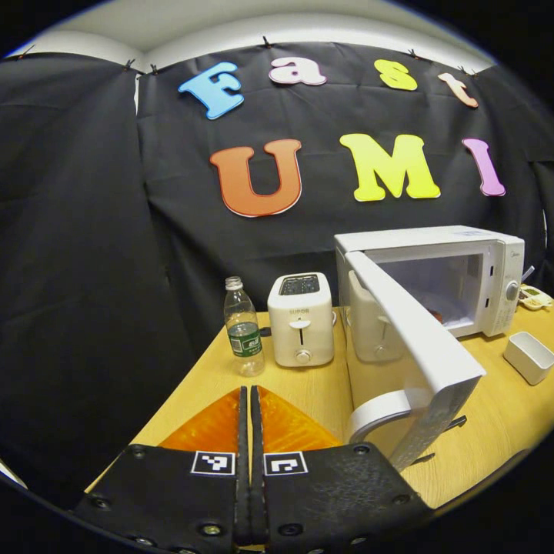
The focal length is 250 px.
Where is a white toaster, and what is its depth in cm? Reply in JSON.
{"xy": [299, 301], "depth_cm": 42.8}
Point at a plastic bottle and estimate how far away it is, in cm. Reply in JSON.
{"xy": [238, 306], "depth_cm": 41.7}
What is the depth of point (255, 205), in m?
0.761
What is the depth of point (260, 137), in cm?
70.8
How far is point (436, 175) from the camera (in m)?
0.646
